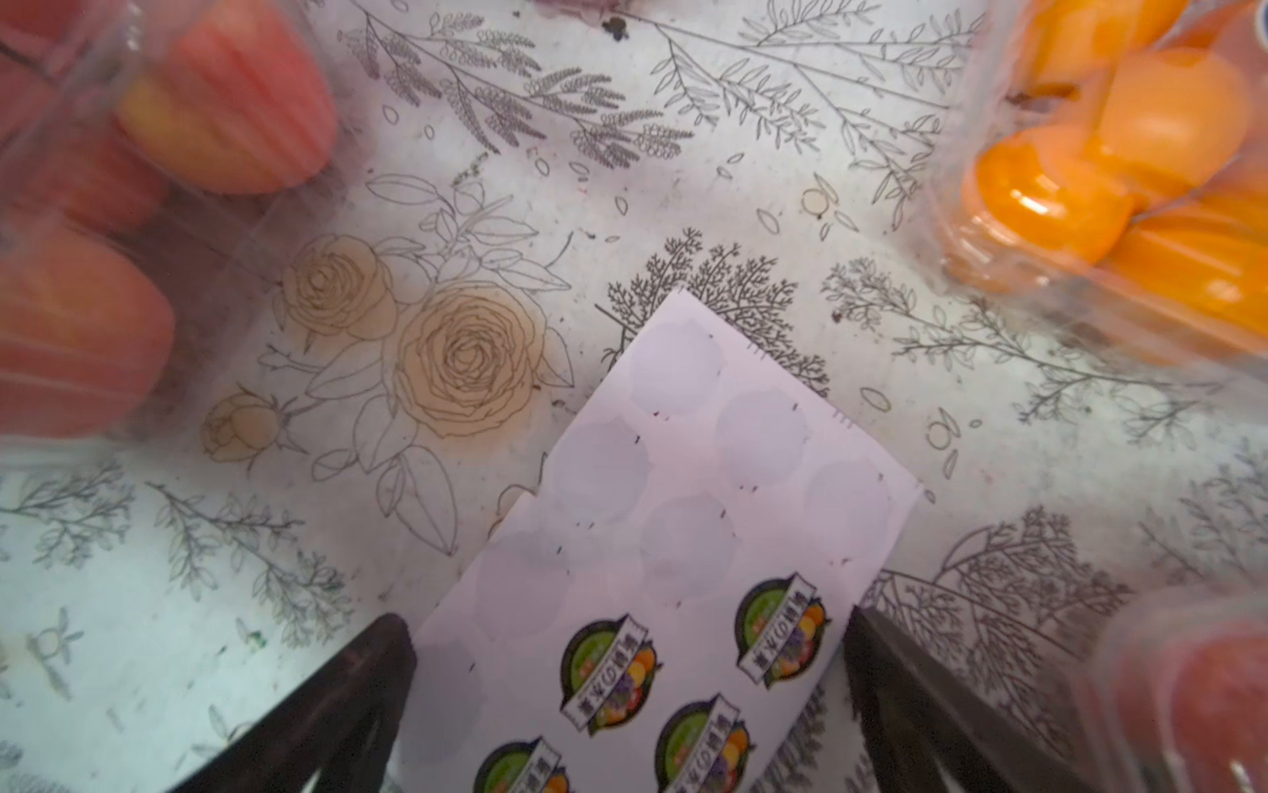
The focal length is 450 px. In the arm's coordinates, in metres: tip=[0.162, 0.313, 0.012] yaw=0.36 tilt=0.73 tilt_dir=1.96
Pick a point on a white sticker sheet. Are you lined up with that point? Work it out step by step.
White sticker sheet: pixel (687, 480)
Where the gripper would land, going straight down: (629, 636)
Gap right in the picture: about 0.014 m
Gap up in the picture: about 0.032 m
Picture right, in the arm's axes = (cos(yaw), sin(yaw)) = (cos(0.36), sin(0.36)) = (0.936, 0.352)
Picture up, in the arm's axes = (-sin(yaw), cos(yaw)) = (-0.352, 0.936)
Move = gap right * picture right + gap up * picture up = 0.014 * (0.936, 0.352) + 0.032 * (-0.352, 0.936) = (0.002, 0.035) m
Goal = tip + move = (0.162, 0.313) + (0.002, 0.035) = (0.164, 0.348) m
Distance to move = sqrt(0.002^2 + 0.035^2) = 0.035 m
Lined up (within 0.02 m)? 0.035 >= 0.02, so no
